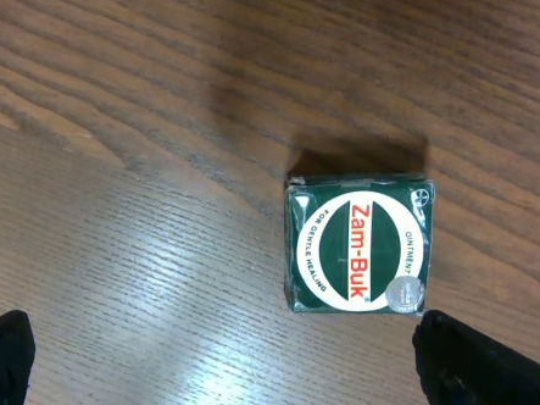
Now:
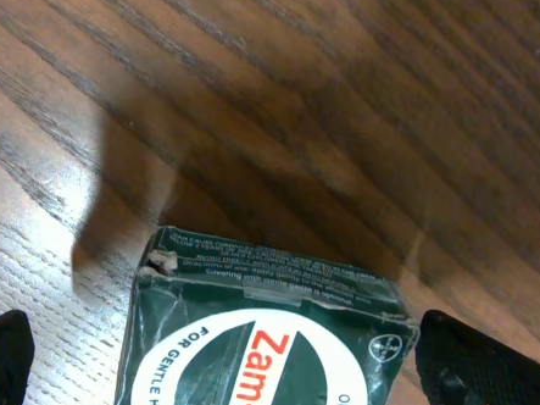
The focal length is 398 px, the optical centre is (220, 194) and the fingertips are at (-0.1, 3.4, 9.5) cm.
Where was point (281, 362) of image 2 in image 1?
[369, 221]
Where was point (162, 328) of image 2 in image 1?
[305, 214]
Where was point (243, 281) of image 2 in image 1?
[338, 181]
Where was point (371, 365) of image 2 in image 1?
[416, 209]
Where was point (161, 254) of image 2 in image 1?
[296, 178]
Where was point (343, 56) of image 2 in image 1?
[356, 67]
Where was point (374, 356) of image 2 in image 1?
[416, 204]
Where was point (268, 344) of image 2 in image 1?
[360, 212]
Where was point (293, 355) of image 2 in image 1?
[374, 215]
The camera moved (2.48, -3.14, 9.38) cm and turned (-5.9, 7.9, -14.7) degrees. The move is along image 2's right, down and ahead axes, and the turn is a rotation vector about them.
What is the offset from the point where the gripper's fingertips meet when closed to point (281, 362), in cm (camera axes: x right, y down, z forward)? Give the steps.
Match in image 1: (369, 221)
Lens distortion: small
Corrected for the turn = (369, 221) rotated by (5.9, -7.9, 14.7) degrees = (303, 209)
Parallax in y = 209 - 362 = -153 px
Pixels from centre = 209 - 194 = 15 px
Depth = (focal length * move down - pixels from centre * move ahead) / parallax = (398 * (-3.14) - 15 * 9.38) / (-153) = (-1249.72 - 140.7) / (-153) = -1390.42 / (-153) = 9.1 cm
Right of the camera = (x - centre x) * depth / focal length = (281 - 220) * 9.1 / 398 = 1.4 cm
Down from the camera = (y - centre y) * depth / focal length = (362 - 194) * 9.1 / 398 = 3.8 cm
Offset = (right, down, depth) - fingertips = (1.4, 3.8, 9.1) - (-0.1, 3.4, 9.5) = (1.5, 0.4, -0.4) cm
Would the fingertips close on that exact spot? yes
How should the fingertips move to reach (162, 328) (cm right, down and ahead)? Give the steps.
Match in image 1: (305, 214)
Lens distortion: small
Corrected for the turn = (305, 214) rotated by (5.9, -7.9, 14.7) degrees = (247, 187)
Parallax in y = 187 - 328 = -141 px
Pixels from centre = 187 - 194 = -7 px
Depth = (focal length * move down - pixels from centre * move ahead) / parallax = (398 * (-3.14) - (-7) * 9.38) / (-141) = (-1249.72 - (-65.66)) / (-141) = -1184.06 / (-141) = 8.4 cm
Right of the camera = (x - centre x) * depth / focal length = (162 - 220) * 8.4 / 398 = -1.2 cm
Down from the camera = (y - centre y) * depth / focal length = (328 - 194) * 8.4 / 398 = 2.8 cm
Offset = (right, down, depth) - fingertips = (-1.2, 2.8, 8.4) - (-0.1, 3.4, 9.5) = (-1.1, -0.6, -1.1) cm
Would the fingertips close on that exact spot? yes
